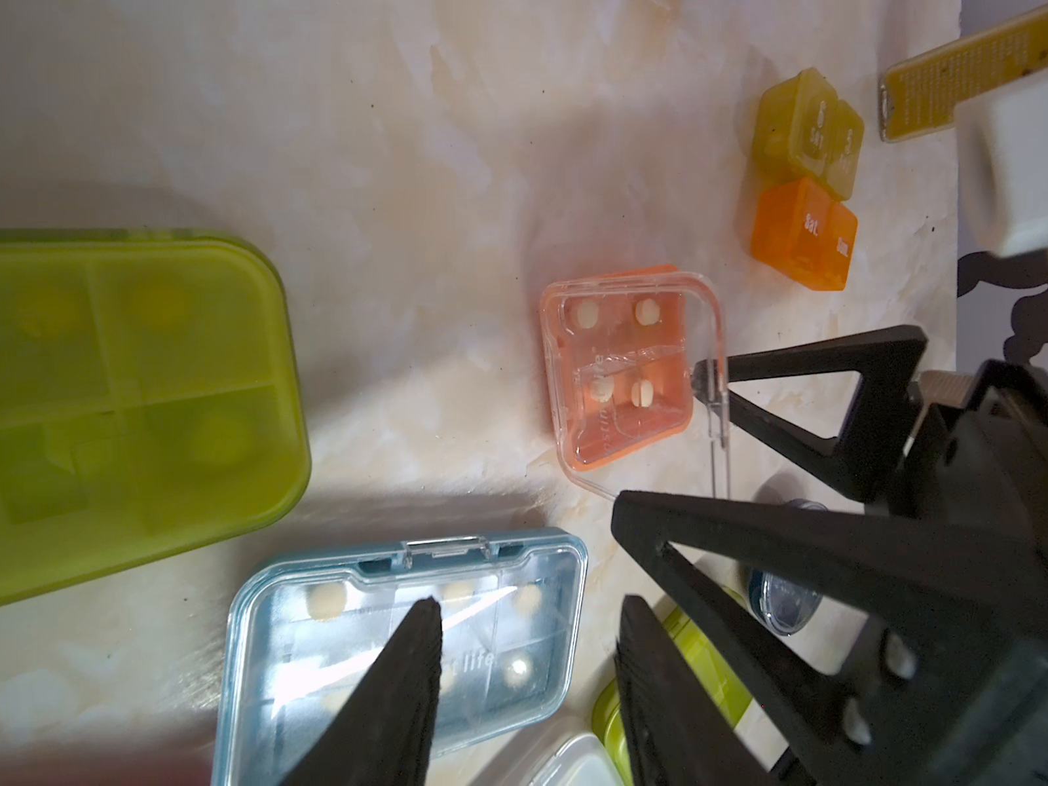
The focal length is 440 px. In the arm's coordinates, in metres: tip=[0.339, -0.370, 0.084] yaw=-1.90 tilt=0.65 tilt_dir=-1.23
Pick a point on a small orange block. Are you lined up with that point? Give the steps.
Small orange block: at (805, 224)
Where the gripper would land if lowered straight down: (435, 537)
Offset right in the picture ≈ 0.193 m
Offset up in the picture ≈ 0.113 m
Picture right, in the arm's axes = (cos(yaw), sin(yaw)) = (cos(-1.90), sin(-1.90)) = (-0.323, -0.946)
Picture up, in the arm's axes = (-sin(yaw), cos(yaw)) = (0.946, -0.323)
Move = offset right × picture right + offset up × picture up = 0.193 × (-0.323, -0.946) + 0.113 × (0.946, -0.323) = (0.045, -0.219) m
Goal = tip + move = (0.339, -0.370) + (0.045, -0.219) = (0.384, -0.589) m
Distance to move = √(0.045² + (-0.219)²) = 0.224 m
Lined up (within 0.02 m)? 0.224 ≥ 0.02, so no
